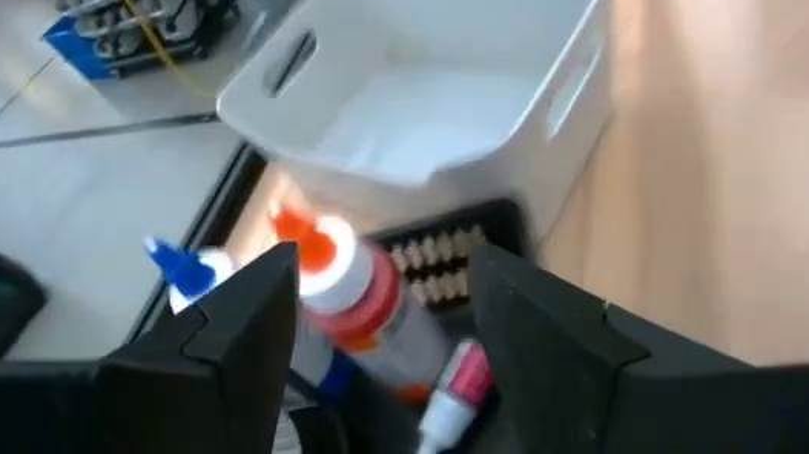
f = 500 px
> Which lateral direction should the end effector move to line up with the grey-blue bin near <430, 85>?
right
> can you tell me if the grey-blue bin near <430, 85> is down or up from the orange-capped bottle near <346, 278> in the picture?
up
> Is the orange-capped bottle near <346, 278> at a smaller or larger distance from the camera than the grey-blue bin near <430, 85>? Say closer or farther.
closer
